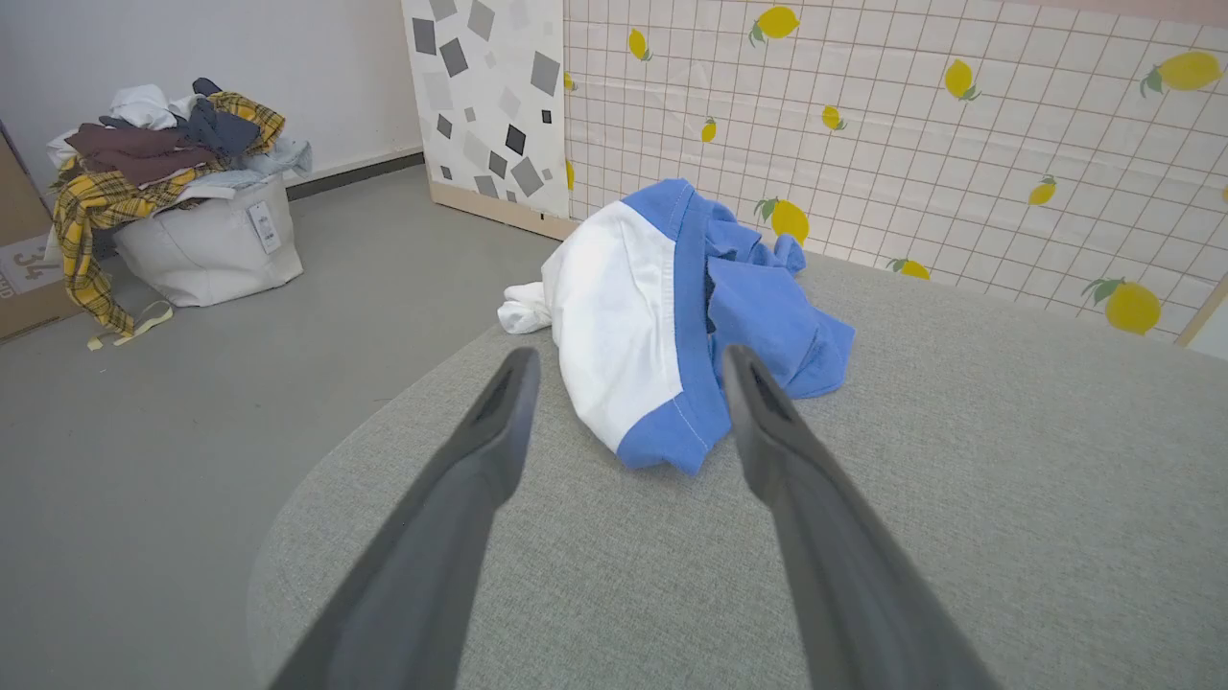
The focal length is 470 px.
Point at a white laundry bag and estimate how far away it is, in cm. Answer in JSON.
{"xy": [211, 260], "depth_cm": 103.1}
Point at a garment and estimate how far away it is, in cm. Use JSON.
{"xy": [147, 154], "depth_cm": 86.9}
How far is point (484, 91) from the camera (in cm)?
123.3
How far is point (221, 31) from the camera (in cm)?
126.7
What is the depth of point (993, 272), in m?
0.84
